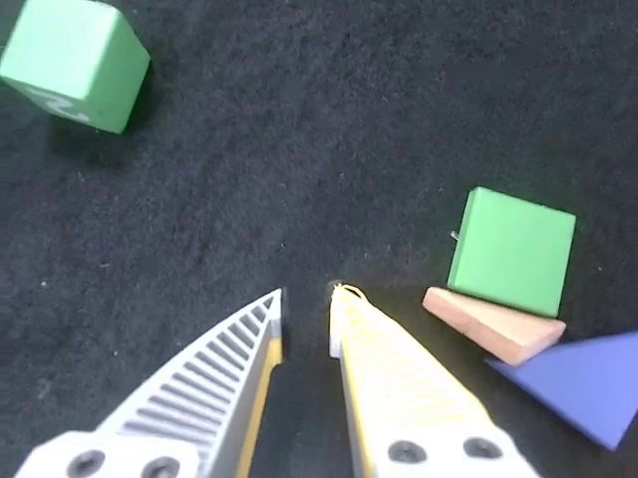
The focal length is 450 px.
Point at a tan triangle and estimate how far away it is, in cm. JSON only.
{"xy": [496, 327], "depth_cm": 13.9}
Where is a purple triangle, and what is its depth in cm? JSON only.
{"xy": [585, 383], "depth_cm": 14.0}
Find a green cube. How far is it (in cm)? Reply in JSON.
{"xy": [75, 65], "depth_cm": 12.5}
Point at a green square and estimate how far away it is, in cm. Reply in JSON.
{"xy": [511, 251], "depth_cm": 14.4}
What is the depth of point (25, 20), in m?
0.127
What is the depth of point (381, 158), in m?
0.153
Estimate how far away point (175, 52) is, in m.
0.155
